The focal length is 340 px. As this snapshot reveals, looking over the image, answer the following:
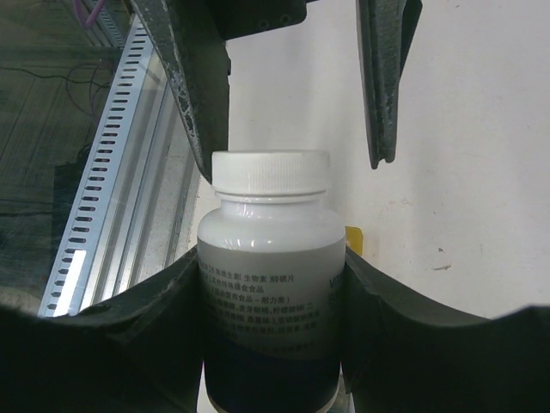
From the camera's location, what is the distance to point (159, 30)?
10.2cm

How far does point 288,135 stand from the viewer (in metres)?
0.347

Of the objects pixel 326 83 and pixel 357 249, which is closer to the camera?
pixel 357 249

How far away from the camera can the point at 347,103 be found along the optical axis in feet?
1.172

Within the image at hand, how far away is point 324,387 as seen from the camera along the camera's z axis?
10.9 centimetres

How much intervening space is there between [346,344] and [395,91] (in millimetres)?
83

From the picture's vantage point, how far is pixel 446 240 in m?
0.302

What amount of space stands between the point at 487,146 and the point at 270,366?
0.334 metres

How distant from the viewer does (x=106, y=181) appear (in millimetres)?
343

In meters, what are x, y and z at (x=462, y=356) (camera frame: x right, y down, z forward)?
(0.027, 0.022, 0.049)

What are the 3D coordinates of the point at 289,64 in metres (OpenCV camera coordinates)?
(0.015, -0.163, 0.379)

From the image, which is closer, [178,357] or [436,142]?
[178,357]

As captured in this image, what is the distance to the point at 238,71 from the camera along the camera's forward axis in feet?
1.244

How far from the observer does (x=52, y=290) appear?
306 mm

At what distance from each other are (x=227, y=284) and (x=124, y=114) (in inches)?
13.33

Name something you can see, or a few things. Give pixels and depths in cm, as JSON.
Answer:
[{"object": "white pill bottle", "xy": [271, 283], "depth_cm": 9.4}]

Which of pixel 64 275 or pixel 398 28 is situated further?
pixel 64 275
